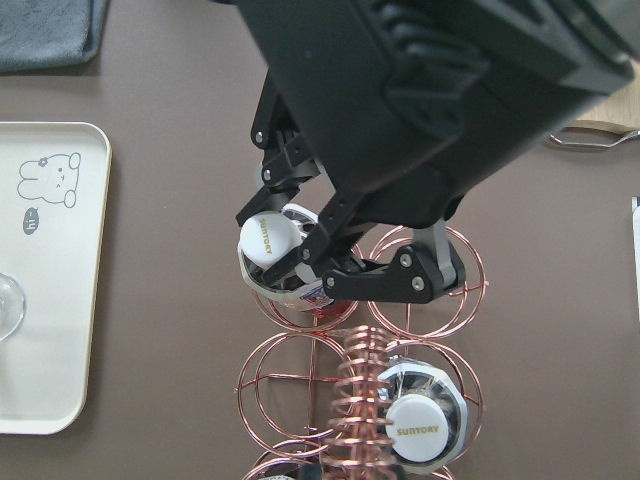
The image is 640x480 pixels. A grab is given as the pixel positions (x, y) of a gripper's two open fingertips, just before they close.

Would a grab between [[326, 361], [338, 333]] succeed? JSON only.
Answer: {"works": false, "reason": "misses"}

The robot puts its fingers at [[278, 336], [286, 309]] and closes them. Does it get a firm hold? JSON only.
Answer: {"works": true}

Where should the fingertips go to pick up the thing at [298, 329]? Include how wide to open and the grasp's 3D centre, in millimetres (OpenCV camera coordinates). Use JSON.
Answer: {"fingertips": [[276, 336], [290, 309]], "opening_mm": 27, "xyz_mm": [-34, 74, 428]}

